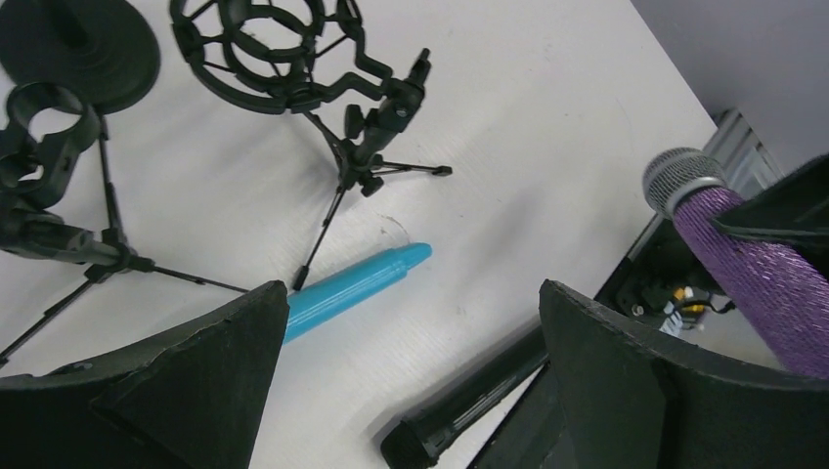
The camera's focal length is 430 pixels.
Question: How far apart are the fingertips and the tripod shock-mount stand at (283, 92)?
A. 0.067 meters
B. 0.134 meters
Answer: B

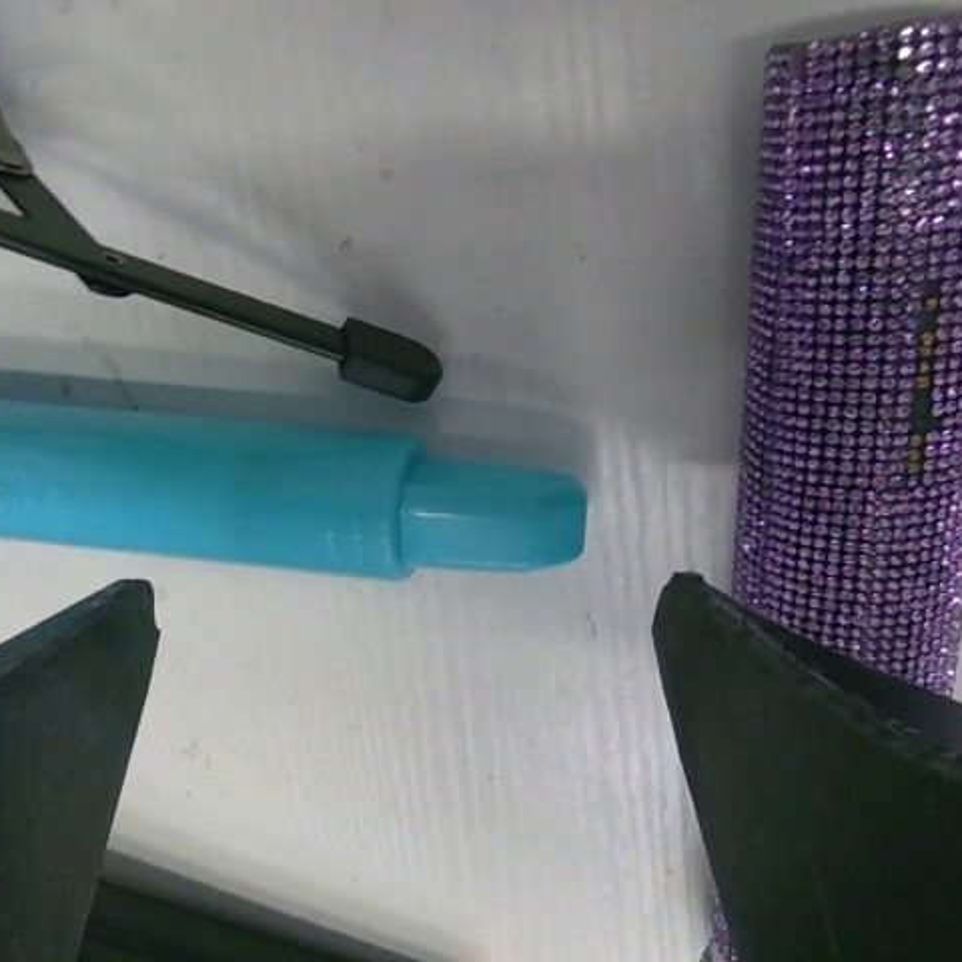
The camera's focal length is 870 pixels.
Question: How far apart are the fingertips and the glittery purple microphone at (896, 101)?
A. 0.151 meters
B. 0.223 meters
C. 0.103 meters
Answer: C

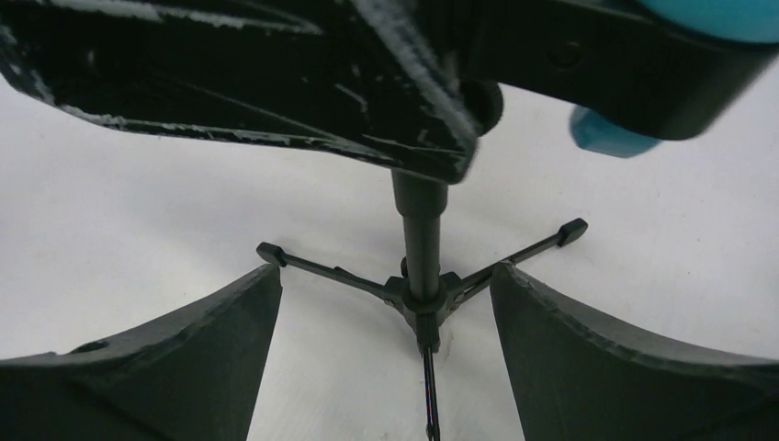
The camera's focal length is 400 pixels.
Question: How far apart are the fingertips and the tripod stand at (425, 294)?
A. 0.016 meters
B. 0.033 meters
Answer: B

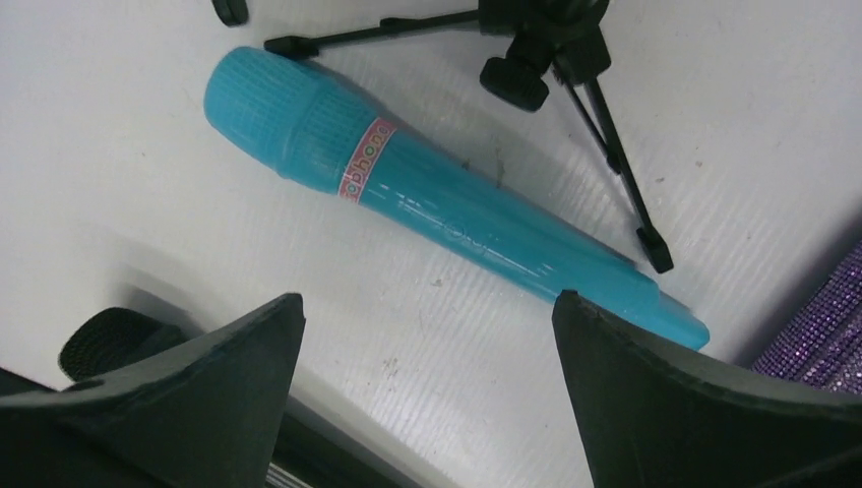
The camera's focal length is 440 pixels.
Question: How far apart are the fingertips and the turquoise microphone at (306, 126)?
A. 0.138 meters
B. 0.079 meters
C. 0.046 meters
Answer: B

